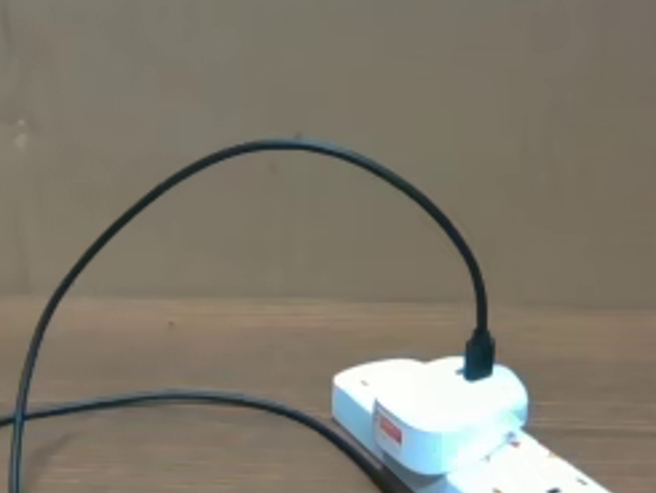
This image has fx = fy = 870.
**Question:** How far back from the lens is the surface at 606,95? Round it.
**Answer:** 60 cm

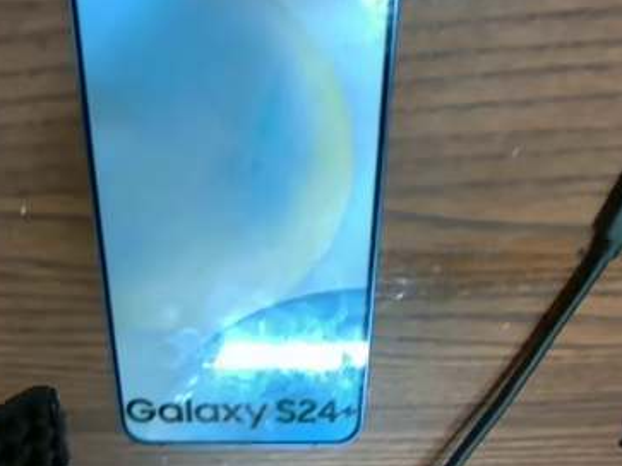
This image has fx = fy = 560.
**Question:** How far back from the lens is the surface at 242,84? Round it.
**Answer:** 13 cm

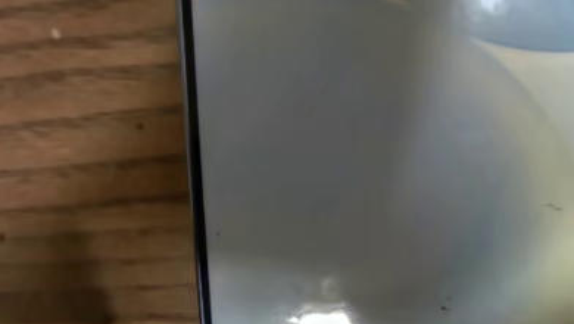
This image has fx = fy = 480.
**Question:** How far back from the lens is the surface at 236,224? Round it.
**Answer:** 8 cm

